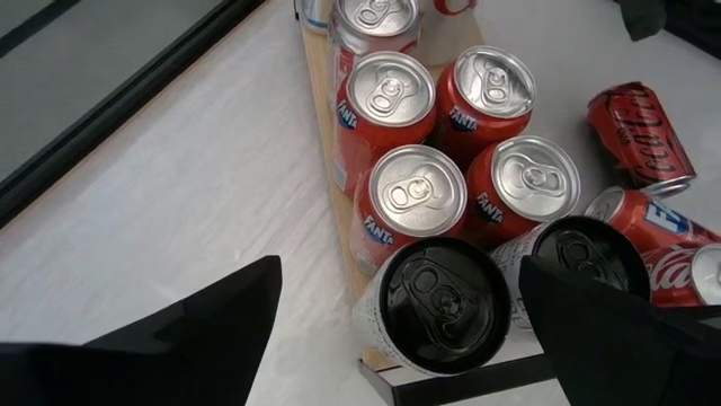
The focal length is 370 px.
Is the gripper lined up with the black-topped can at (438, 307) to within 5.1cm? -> yes
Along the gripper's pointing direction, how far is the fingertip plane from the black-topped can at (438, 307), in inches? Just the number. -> 1.1
